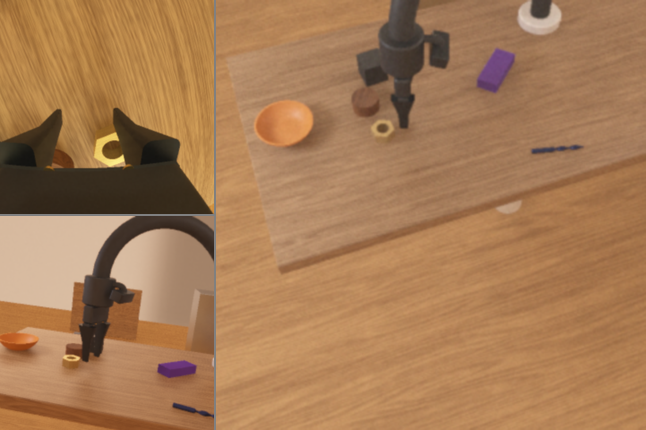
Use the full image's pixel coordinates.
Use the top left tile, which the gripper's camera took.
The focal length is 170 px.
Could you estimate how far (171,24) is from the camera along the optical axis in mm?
163

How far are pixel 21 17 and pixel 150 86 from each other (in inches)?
6.03

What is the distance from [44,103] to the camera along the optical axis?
17.6cm

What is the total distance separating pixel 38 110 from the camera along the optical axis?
0.178m

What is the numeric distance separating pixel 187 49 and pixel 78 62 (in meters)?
0.121

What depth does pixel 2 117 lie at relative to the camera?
6.93 inches

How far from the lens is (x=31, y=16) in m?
0.145

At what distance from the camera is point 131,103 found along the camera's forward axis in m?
0.186

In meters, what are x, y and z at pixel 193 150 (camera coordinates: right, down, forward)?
(0.123, 0.062, 0.220)

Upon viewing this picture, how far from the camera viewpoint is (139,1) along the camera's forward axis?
15.2cm

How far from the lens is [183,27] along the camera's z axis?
165 mm

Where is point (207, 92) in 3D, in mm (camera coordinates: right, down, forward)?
(126, -16, 193)

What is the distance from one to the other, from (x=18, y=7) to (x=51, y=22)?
0.041 meters
